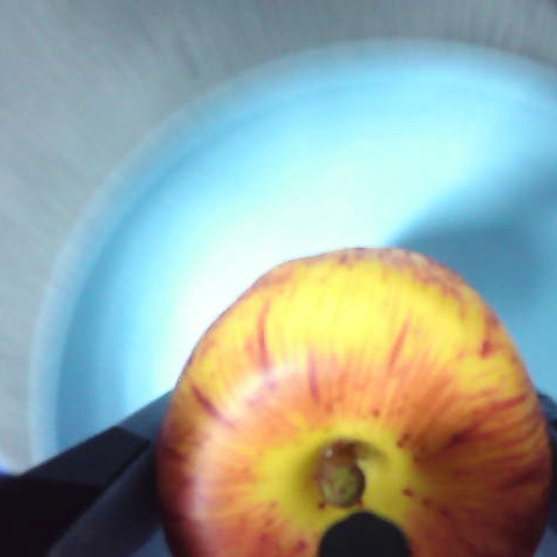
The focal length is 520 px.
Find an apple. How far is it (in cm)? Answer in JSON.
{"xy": [360, 383], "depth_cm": 8.8}
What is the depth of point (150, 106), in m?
0.182
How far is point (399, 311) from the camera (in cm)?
9.0
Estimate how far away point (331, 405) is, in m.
0.088
